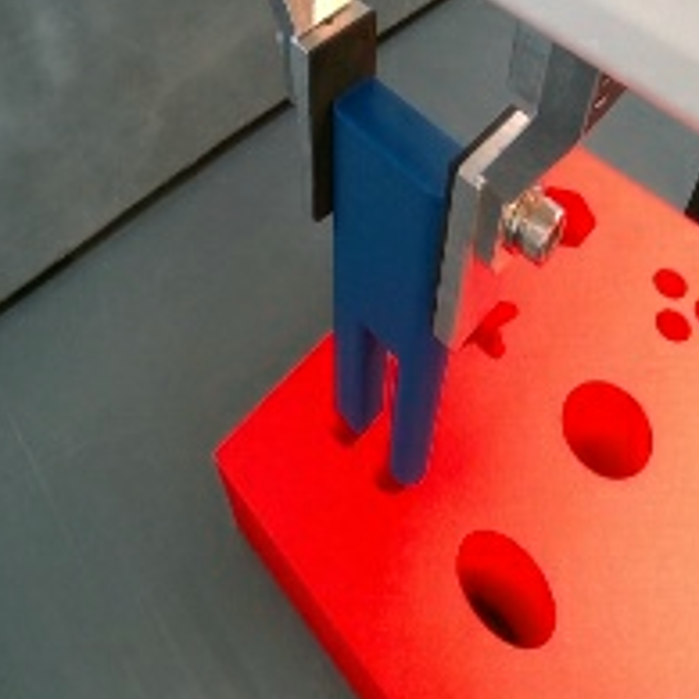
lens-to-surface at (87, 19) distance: 35 cm
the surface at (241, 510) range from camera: 23 cm
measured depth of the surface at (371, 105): 14 cm
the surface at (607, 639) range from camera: 18 cm
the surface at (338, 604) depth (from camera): 19 cm
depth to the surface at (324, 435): 23 cm
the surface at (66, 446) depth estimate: 29 cm
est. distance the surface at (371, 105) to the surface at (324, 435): 12 cm
